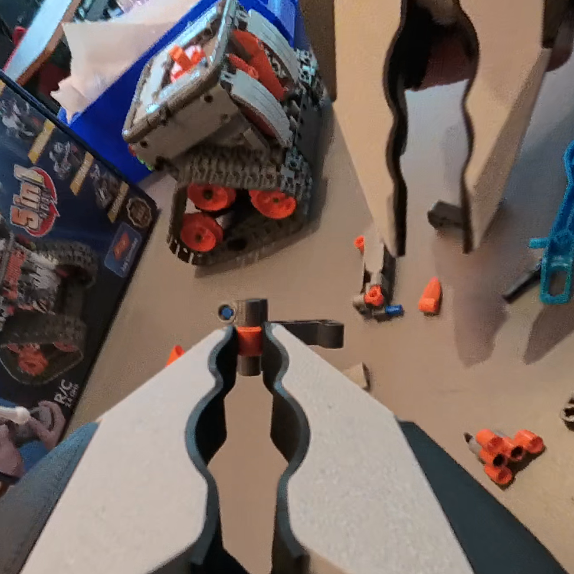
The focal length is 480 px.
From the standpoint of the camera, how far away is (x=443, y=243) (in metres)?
0.29

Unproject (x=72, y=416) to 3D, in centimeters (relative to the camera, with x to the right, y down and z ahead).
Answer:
(-20.7, 12.7, 42.4)

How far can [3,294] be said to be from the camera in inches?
15.62

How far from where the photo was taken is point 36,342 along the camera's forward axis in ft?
1.34

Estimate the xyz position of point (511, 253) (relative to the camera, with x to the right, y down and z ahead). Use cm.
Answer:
(11.3, -1.1, 26.1)

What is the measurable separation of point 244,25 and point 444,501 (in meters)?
0.36

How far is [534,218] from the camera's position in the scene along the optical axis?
265mm

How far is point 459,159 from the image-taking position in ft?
1.06

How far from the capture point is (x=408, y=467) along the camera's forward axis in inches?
3.19

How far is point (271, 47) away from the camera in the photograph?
1.227 ft

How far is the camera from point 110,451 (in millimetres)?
81

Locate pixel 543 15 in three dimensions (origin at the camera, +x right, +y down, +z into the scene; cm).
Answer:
(7.8, -8.0, 17.6)

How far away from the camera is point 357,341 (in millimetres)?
283
